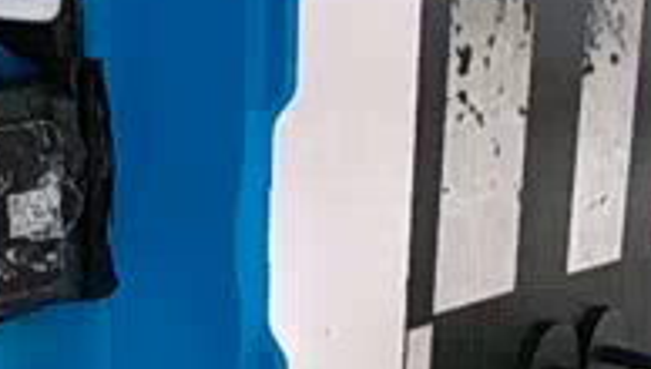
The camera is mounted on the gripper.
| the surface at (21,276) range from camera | 21.8cm |
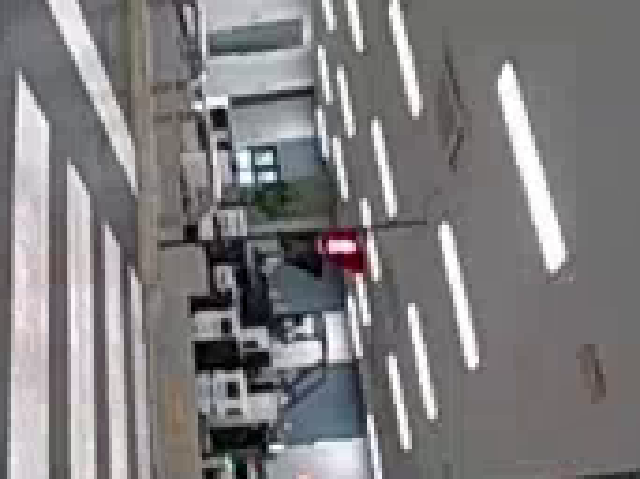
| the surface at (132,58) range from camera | 739.1cm |
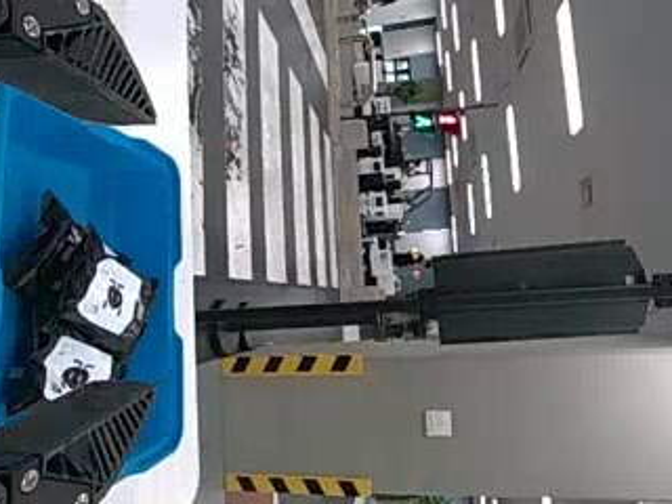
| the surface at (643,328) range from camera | 323.3cm |
